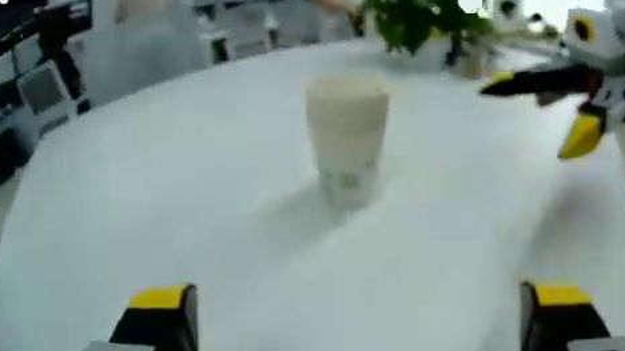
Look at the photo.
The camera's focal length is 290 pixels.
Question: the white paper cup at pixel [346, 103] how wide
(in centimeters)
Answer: I'd estimate 6.0 centimeters.

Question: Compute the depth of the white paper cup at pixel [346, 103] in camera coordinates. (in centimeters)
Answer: I'd estimate 20.8 centimeters.

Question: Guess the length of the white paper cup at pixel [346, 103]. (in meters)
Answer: close to 0.126 meters

